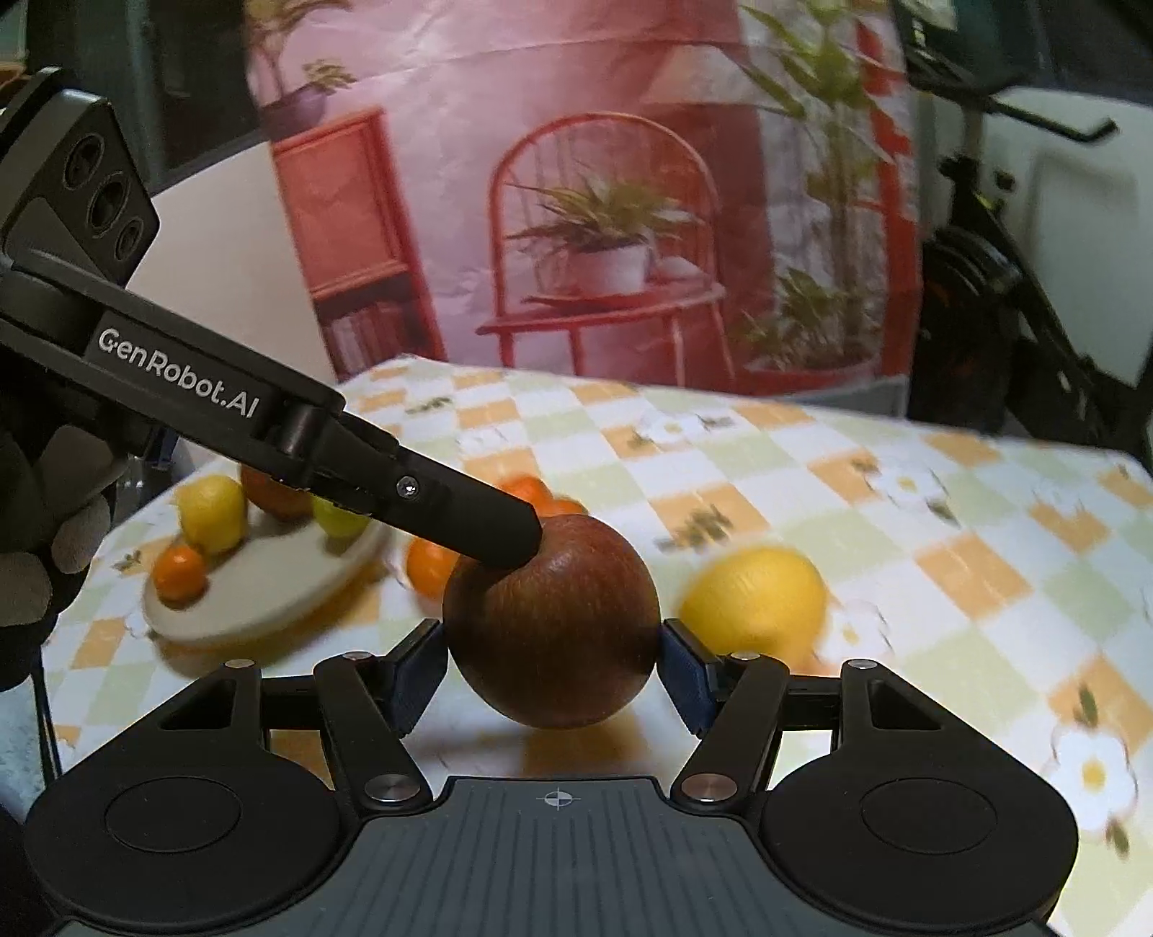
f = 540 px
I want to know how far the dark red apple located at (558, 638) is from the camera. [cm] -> approx. 12.0 cm
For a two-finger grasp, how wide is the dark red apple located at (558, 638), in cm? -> approx. 5.4 cm
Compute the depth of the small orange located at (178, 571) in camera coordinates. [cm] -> approx. 30.2 cm
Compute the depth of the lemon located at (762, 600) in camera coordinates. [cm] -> approx. 18.0 cm
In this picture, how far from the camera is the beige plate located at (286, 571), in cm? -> approx. 32.3 cm
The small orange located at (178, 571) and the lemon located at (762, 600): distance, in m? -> approx. 0.352 m
